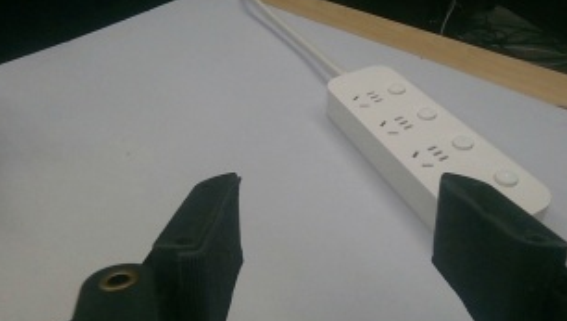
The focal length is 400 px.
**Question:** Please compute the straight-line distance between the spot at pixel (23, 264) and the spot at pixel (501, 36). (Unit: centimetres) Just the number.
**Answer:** 203.2

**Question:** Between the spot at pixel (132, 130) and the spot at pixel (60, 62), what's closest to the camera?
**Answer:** spot at pixel (132, 130)

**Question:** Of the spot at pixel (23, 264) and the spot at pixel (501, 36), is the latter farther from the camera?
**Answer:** Yes

